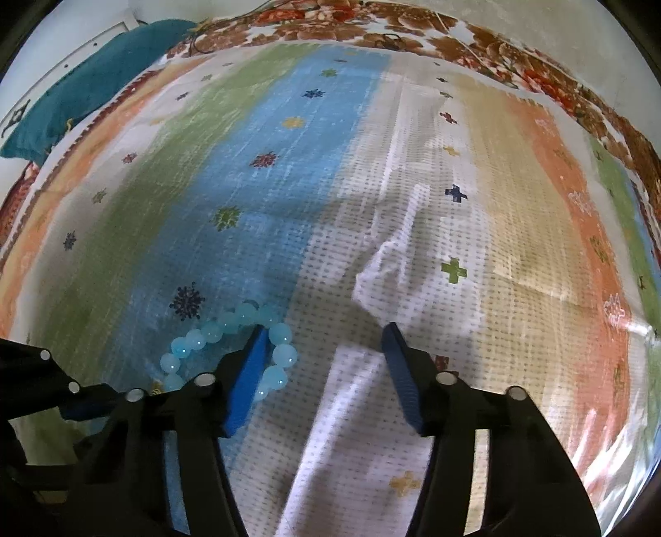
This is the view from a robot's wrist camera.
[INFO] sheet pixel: (393, 272)
